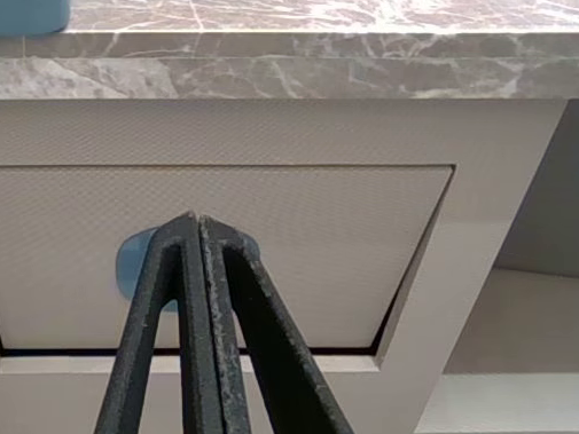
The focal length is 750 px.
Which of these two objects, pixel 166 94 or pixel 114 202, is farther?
pixel 114 202

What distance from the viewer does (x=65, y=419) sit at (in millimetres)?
606

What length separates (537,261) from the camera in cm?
87.4

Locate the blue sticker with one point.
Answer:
[134, 263]

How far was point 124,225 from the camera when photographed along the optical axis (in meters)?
0.475

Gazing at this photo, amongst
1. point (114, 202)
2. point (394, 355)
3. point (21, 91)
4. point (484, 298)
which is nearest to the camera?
point (21, 91)

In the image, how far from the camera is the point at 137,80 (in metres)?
0.358

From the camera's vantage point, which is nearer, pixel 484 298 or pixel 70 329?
pixel 70 329

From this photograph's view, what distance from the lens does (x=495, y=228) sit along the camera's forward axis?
52.4cm

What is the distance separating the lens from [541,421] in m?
0.741

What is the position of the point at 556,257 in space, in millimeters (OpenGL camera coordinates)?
(276, -45, -867)

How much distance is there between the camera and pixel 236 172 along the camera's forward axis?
45.5cm

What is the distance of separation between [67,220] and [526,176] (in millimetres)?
286

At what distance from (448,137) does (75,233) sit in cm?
23.5

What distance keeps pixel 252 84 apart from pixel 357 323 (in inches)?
10.83

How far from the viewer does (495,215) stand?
1.691ft

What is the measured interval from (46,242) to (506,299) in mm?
544

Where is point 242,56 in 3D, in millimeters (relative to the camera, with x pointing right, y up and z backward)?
(-24, 76, -362)
